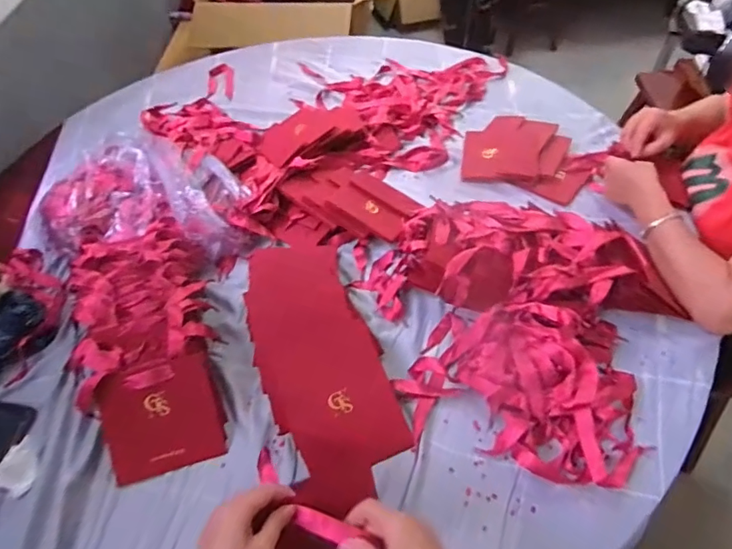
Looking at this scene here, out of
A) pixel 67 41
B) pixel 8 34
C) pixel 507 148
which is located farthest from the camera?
pixel 67 41

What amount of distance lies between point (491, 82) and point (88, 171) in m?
0.90

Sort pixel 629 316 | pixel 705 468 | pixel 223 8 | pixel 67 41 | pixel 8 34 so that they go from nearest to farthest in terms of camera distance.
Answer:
pixel 629 316, pixel 8 34, pixel 67 41, pixel 223 8, pixel 705 468

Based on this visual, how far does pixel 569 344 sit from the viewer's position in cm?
64.1

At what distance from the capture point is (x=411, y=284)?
775 millimetres

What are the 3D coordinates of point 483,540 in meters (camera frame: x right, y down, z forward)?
(0.136, 0.306, 0.558)

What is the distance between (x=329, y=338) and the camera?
668 mm

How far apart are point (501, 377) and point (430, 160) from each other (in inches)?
19.53

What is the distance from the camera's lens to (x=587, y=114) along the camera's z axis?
1.06m

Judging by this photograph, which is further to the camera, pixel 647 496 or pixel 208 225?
pixel 208 225

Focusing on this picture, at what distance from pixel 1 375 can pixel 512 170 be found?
3.013 ft

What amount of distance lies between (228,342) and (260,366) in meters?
0.07

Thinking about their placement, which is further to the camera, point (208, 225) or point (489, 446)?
point (208, 225)

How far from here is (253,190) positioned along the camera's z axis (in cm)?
87.1

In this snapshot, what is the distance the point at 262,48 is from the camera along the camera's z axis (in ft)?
4.24

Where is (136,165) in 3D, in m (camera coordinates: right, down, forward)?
(-0.408, -0.194, 0.846)

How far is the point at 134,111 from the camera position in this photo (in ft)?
3.71

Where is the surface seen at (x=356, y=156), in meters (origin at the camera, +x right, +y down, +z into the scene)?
(-0.019, -0.238, 0.972)

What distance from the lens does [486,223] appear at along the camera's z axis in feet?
2.50

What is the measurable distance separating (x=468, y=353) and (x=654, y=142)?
527 millimetres

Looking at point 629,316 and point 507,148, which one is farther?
point 507,148

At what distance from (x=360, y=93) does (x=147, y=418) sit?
840 millimetres

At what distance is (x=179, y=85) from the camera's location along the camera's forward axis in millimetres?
1192
